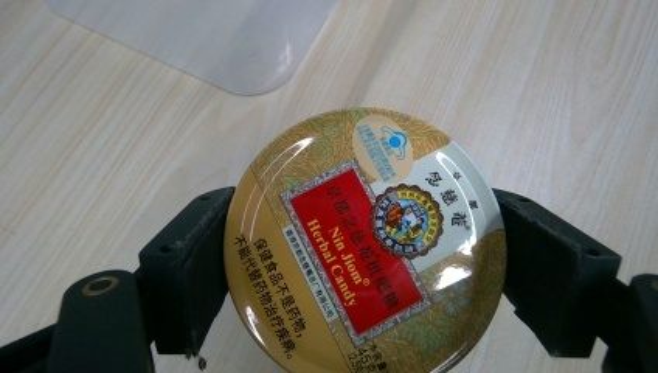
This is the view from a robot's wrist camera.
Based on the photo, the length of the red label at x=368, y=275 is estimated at 3 cm.
